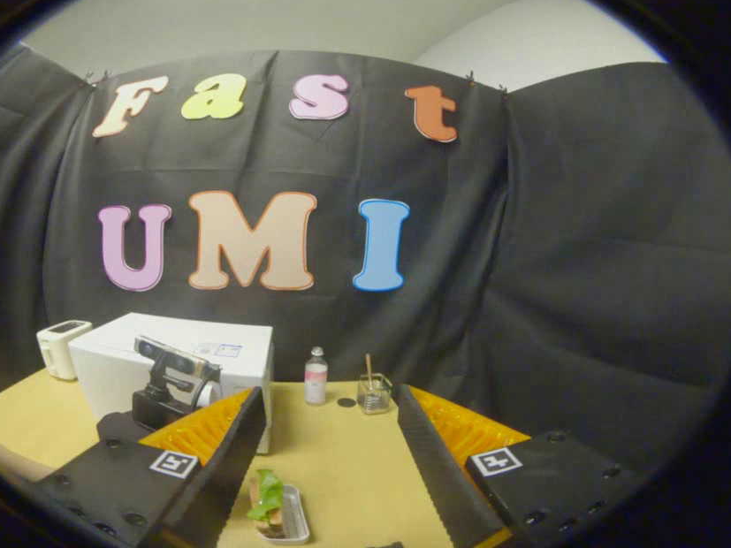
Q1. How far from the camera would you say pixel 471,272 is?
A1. around 898 millimeters

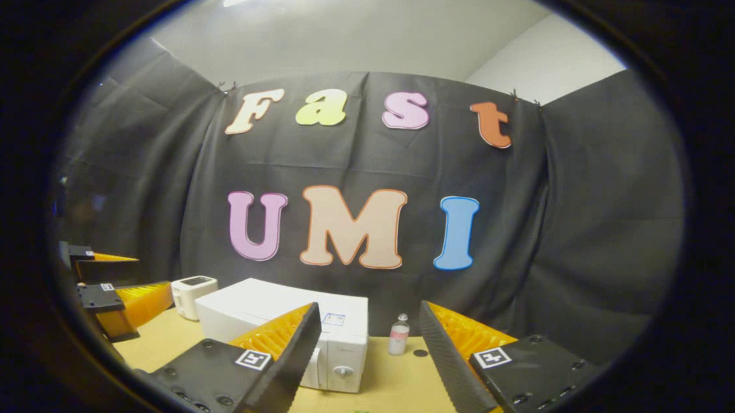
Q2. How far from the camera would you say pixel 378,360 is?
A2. around 498 millimeters

